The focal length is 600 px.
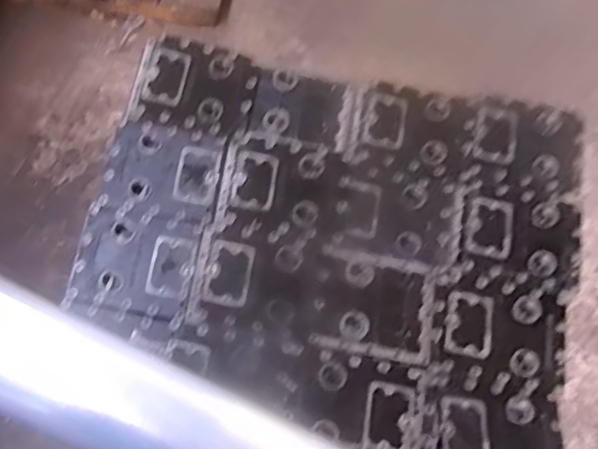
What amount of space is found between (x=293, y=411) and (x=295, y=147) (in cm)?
57.6

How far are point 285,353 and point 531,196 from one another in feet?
2.28

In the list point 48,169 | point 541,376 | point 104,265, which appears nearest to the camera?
point 104,265

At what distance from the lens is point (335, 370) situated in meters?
1.23

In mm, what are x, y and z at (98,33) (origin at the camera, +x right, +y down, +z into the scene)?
(-561, -531, 1629)

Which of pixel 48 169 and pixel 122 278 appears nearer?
pixel 122 278

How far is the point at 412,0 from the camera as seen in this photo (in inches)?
73.05

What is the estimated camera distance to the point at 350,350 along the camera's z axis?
1257 millimetres

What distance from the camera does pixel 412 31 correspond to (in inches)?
72.05

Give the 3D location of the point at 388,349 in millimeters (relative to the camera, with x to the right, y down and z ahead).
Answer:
(174, 261, 1297)

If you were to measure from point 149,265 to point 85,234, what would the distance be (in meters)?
0.16

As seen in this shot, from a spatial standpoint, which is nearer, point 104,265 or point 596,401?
point 104,265

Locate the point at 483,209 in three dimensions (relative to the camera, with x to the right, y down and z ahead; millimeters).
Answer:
(399, -29, 1473)

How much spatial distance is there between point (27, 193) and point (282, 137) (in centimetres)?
68.5

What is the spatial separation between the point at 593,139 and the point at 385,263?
825 mm

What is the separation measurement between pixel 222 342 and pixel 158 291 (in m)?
0.17

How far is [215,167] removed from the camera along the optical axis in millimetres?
1348

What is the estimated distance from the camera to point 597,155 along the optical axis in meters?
1.82

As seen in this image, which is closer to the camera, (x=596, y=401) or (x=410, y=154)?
(x=410, y=154)

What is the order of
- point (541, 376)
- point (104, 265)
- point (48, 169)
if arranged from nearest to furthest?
1. point (104, 265)
2. point (541, 376)
3. point (48, 169)

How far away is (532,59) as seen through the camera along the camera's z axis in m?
1.89

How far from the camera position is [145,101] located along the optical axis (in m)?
1.35

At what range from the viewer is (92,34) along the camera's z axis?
1.63 m
